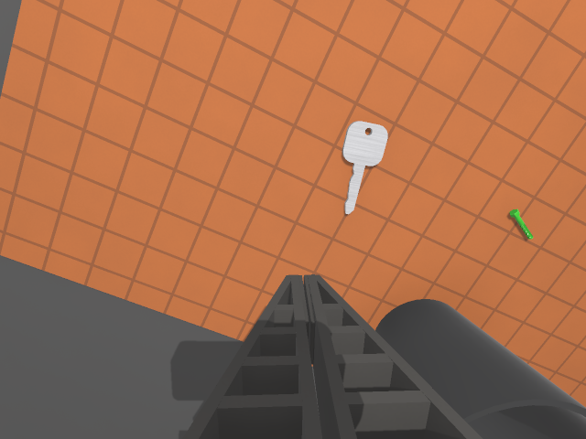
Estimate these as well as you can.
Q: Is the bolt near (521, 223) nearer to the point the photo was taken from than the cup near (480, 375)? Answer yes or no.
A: No
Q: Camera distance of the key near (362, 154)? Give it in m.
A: 0.187 m
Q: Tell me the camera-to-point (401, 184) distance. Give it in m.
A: 0.197 m
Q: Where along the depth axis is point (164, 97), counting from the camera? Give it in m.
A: 0.176 m
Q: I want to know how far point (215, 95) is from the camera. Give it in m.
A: 0.177 m
